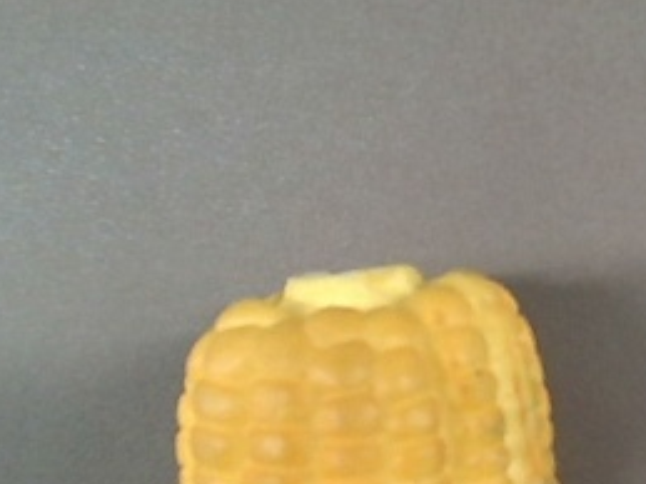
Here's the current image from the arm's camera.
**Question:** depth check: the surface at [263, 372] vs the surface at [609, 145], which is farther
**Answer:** The surface at [609, 145], by depth.

